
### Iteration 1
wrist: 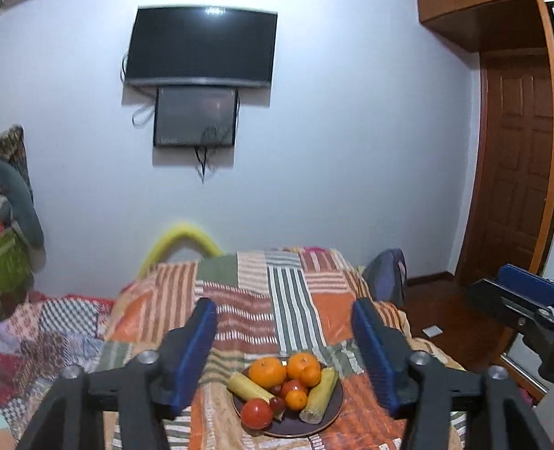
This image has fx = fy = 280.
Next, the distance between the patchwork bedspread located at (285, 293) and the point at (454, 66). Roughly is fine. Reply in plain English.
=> Roughly 215 cm.

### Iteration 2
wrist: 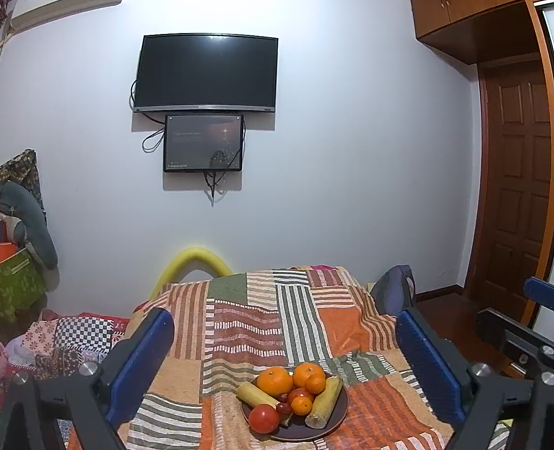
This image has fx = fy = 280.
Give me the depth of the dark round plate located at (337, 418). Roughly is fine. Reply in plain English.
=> I'd say 38 cm.
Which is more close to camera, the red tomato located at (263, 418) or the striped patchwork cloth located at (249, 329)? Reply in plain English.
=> Pretty sure it's the red tomato.
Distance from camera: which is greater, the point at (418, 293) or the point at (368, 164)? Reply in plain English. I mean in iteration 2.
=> The point at (418, 293) is farther.
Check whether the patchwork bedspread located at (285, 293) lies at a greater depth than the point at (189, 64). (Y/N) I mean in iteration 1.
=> N.
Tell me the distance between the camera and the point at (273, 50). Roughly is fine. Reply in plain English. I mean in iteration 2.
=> 127 cm, roughly.
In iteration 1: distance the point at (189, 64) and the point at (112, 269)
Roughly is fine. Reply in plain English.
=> 114 cm or so.
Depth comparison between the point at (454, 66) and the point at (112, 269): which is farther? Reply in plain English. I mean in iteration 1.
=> My answer is the point at (454, 66).
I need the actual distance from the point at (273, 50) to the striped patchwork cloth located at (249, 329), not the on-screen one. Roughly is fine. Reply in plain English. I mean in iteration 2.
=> 134 cm or so.
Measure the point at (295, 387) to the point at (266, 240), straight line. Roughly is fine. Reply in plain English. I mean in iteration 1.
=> It comes to 117 cm.
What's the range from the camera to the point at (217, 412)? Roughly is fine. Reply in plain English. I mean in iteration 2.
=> The point at (217, 412) sits about 39 cm away.
